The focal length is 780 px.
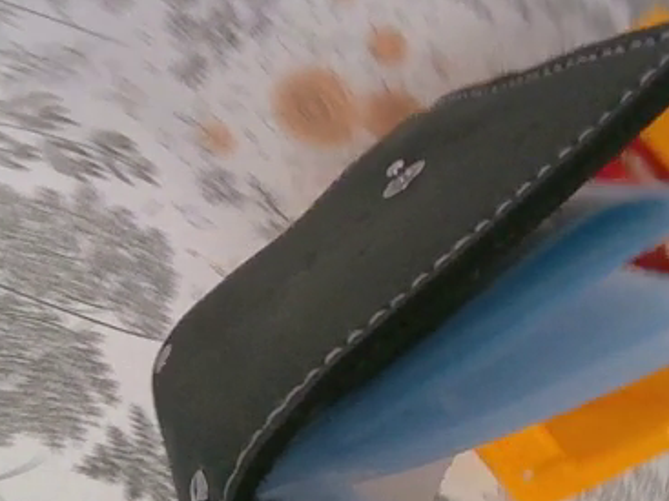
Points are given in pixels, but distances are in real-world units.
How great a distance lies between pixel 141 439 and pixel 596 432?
18.0cm

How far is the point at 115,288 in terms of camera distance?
308 mm

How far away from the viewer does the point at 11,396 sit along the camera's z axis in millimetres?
281

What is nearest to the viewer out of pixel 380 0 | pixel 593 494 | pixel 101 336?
pixel 101 336

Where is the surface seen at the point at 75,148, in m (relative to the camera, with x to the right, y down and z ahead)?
(-0.108, -0.043, 0.316)

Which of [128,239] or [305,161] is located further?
[305,161]

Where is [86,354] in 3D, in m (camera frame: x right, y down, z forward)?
(-0.098, 0.041, 0.297)

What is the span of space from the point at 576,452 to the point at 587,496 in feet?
0.208

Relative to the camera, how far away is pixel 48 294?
0.296m

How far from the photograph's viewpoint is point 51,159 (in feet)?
1.021

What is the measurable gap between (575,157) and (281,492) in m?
0.052

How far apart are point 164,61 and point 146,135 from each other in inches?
1.49

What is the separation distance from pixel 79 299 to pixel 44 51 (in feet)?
0.358

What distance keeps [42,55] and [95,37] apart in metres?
0.025

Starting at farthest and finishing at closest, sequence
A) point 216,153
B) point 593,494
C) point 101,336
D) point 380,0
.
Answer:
point 380,0, point 593,494, point 216,153, point 101,336

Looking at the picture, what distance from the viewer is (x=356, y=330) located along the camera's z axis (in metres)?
0.089

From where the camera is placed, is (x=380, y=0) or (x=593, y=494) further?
(x=380, y=0)

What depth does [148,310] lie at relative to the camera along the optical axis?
311 mm

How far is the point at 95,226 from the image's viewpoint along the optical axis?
0.311 metres

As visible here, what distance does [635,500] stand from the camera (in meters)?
0.381

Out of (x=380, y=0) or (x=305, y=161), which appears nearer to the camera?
(x=305, y=161)

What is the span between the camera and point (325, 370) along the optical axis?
88mm

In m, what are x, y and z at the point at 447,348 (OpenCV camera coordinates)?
(0.014, 0.012, 0.099)
